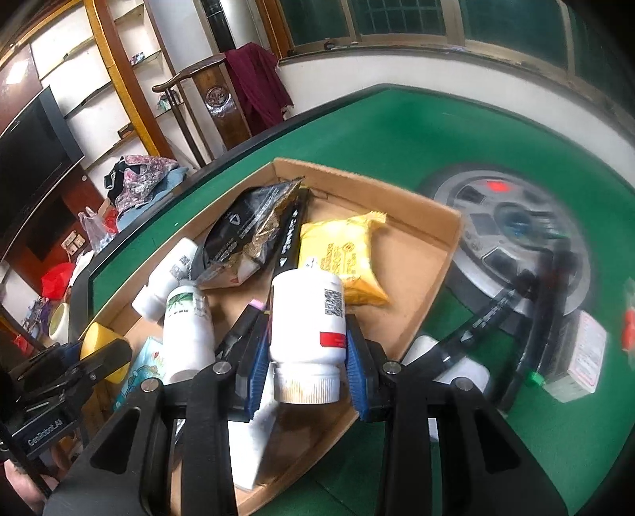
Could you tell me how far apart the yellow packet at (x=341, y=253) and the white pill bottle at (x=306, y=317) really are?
~6 cm

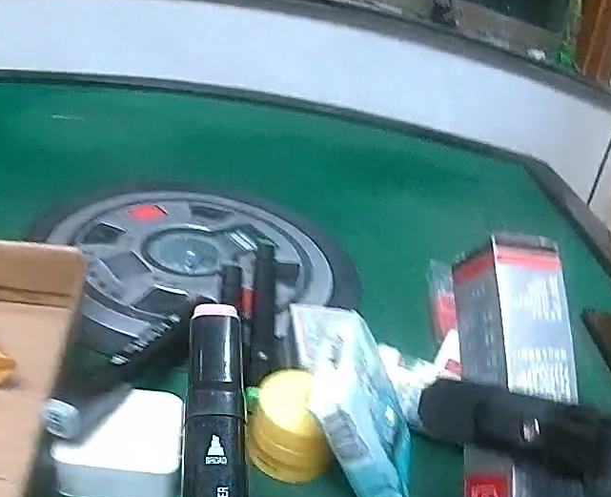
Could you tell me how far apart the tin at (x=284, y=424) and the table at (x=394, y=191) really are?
~38 cm

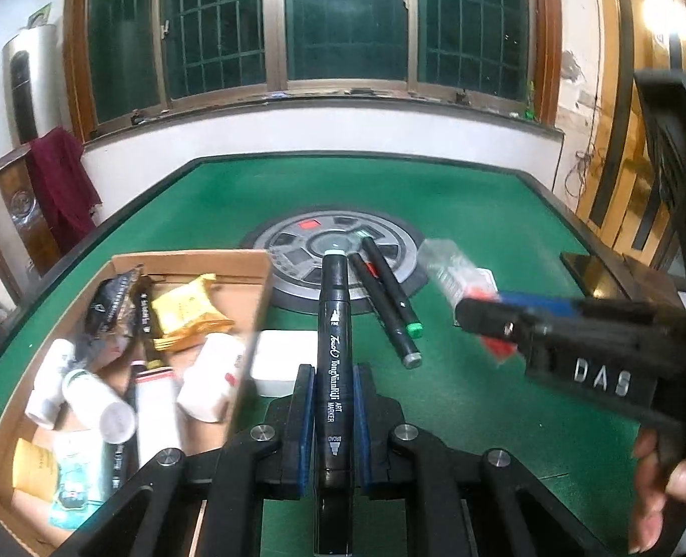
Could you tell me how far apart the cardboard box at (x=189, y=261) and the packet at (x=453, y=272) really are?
~24 cm

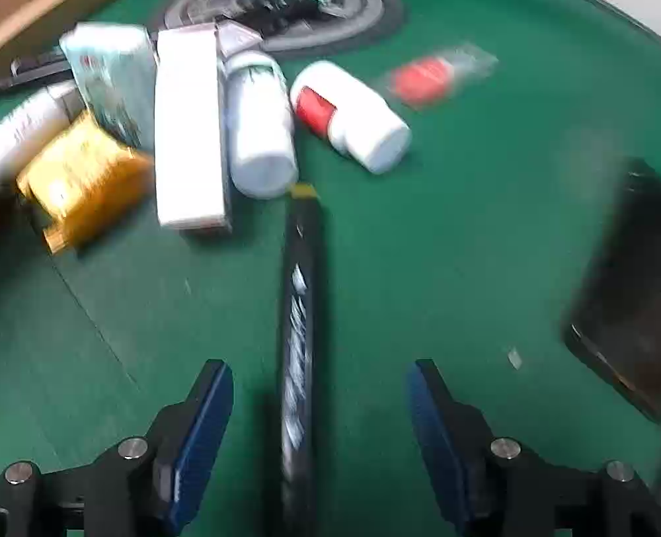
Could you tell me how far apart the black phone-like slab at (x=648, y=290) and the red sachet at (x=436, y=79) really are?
~19 cm

